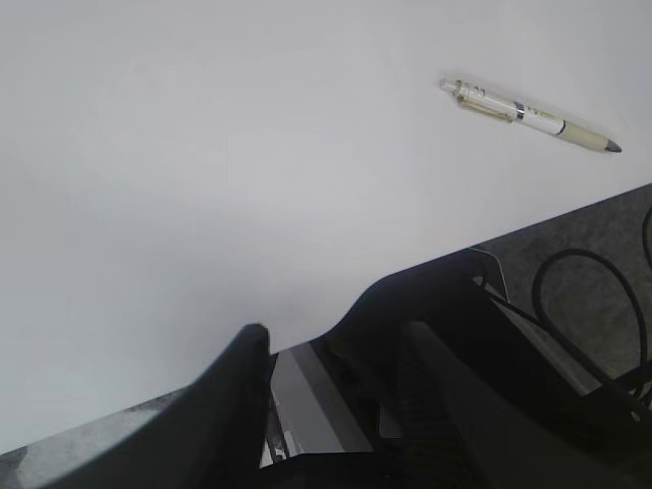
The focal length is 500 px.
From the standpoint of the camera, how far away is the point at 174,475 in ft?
0.207

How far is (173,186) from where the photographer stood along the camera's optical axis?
0.307 meters

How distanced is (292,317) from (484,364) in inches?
17.78

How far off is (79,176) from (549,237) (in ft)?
3.986

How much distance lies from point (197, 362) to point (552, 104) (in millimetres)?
300

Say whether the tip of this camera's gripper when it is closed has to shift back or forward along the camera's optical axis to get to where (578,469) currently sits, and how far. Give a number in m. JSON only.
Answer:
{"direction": "back", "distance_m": 0.056}

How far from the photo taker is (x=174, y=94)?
304mm

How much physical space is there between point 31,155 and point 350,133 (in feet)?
0.624

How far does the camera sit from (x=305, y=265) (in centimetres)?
32.8

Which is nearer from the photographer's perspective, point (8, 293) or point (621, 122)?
point (8, 293)

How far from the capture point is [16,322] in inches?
11.57

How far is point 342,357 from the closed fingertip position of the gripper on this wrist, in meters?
0.649

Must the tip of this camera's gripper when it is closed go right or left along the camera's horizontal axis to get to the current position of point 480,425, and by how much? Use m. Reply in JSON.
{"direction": "right", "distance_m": 0.021}

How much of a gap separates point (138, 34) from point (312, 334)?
0.214m

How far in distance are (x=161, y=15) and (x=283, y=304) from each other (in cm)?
19.1

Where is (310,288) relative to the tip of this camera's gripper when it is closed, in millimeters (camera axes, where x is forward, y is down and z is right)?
(209, 8, -13)

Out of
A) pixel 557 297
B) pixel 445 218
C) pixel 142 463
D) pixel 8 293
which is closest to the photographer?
pixel 142 463

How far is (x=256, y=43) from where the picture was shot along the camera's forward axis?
312 millimetres

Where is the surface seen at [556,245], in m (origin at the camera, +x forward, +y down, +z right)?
(1.287, 0.043, 0.586)

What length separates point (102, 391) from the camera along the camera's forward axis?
30.6 centimetres

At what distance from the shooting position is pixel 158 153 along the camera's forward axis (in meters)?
0.304

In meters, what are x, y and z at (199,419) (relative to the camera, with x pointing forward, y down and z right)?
(0.079, 0.030, -0.020)

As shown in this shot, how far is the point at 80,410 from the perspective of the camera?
0.304 metres

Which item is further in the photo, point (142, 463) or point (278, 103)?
point (278, 103)

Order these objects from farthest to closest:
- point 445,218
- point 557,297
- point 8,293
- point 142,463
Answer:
point 557,297
point 445,218
point 8,293
point 142,463

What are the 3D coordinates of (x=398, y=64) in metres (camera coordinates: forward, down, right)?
(0.332, -0.108, 0.048)

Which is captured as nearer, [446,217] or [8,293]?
[8,293]
